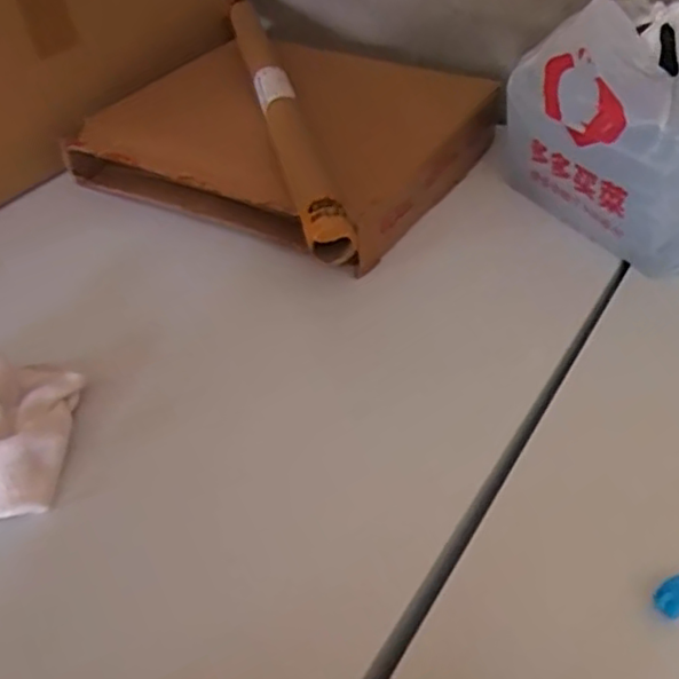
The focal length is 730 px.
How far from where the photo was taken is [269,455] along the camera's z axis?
57.5 cm

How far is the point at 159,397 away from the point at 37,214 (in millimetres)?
312

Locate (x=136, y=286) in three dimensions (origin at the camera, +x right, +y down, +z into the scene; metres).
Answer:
(-0.184, -0.048, 0.670)

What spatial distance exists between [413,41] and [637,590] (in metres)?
0.73

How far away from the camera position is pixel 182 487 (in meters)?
0.56

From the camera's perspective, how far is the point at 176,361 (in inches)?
23.75

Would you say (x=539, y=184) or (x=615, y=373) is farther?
(x=539, y=184)

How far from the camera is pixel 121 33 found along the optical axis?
2.737 ft

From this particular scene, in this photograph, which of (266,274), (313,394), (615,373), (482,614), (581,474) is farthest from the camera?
(266,274)

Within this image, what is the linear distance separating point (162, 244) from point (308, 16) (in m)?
0.48

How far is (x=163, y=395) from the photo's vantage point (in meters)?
0.58

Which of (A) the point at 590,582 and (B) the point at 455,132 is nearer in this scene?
(A) the point at 590,582

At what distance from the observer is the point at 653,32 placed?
0.60 meters

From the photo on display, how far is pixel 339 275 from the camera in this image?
2.129 ft

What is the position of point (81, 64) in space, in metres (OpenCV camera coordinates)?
(-0.281, -0.301, 0.801)

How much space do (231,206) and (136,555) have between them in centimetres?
32.8

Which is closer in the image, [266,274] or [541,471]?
[541,471]

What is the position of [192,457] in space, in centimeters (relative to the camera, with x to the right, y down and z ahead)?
(-11.1, 8.9, 56.2)

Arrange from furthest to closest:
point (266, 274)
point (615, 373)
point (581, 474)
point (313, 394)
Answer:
point (266, 274), point (313, 394), point (615, 373), point (581, 474)

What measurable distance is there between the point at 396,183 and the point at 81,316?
0.30 m

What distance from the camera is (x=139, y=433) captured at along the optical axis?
56.2 cm

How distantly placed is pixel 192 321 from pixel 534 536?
0.34 metres

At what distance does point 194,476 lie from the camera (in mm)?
562
